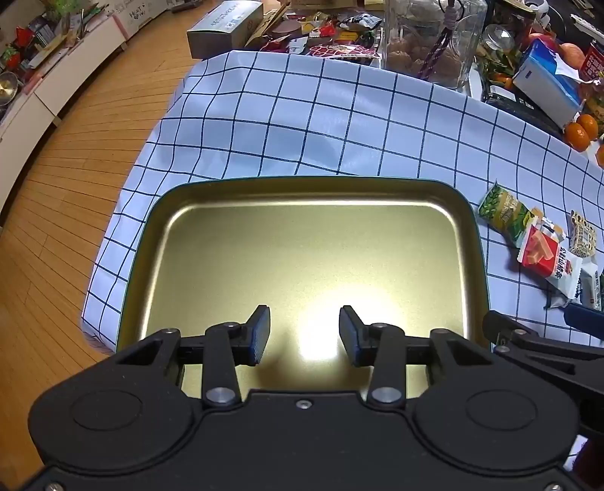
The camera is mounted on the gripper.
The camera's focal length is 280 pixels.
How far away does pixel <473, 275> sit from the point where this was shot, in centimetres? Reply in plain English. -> Relative to the camera, pixel <473, 275> sits at a depth of 21 centimetres.
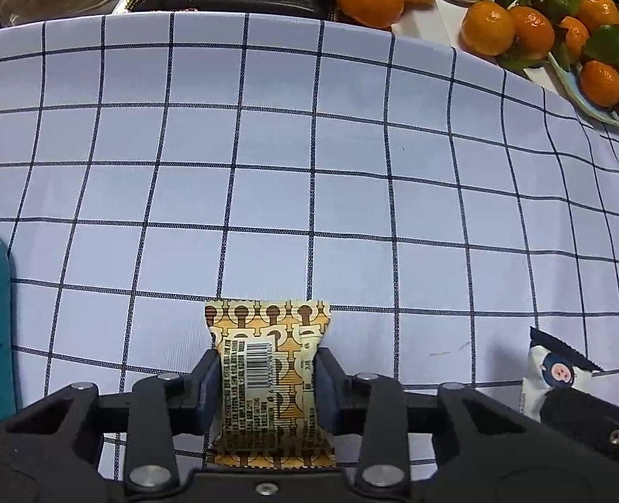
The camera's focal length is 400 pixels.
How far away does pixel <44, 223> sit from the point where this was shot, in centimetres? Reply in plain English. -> Relative to the camera, pixel <44, 223> sits at a depth of 18 centimetres.
